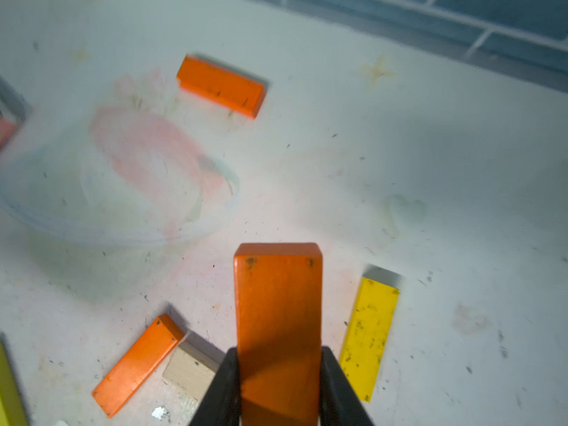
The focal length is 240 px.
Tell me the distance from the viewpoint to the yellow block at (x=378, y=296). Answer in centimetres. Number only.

20.3

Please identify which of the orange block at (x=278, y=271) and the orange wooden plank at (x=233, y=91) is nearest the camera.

orange block

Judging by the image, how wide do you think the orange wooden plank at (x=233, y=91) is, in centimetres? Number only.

3.5

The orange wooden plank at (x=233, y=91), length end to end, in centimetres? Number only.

9.3

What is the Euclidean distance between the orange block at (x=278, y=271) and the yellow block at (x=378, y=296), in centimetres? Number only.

16.1

